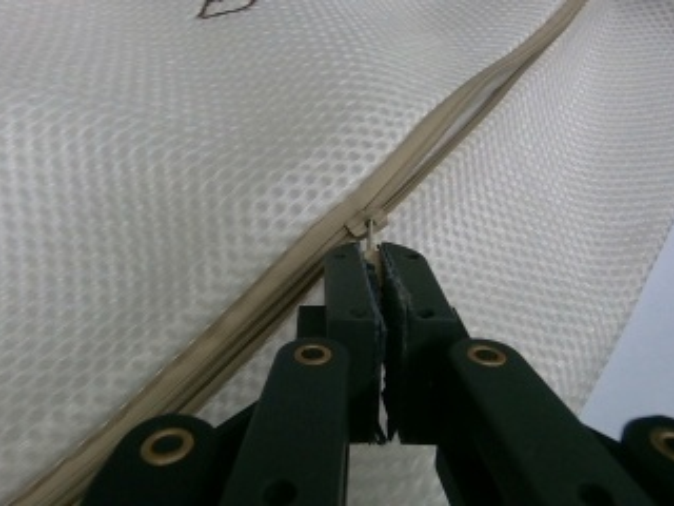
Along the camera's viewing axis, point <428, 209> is 0.13 m out.
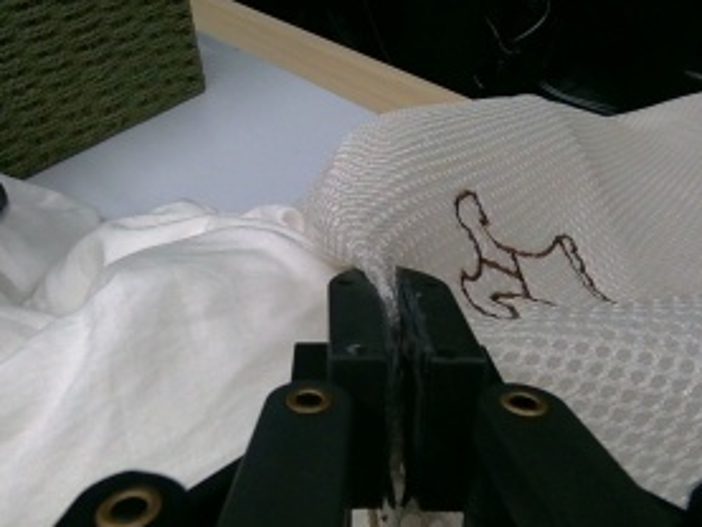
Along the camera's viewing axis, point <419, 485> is 0.08 m out.
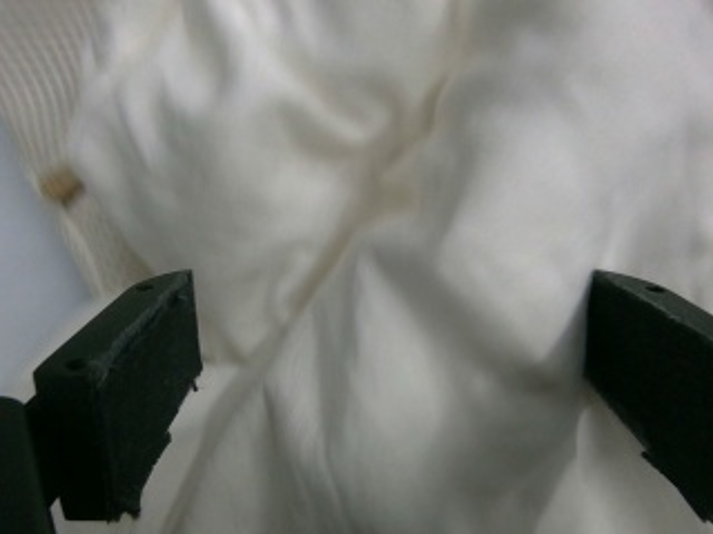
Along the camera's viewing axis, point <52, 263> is 0.19 m out.
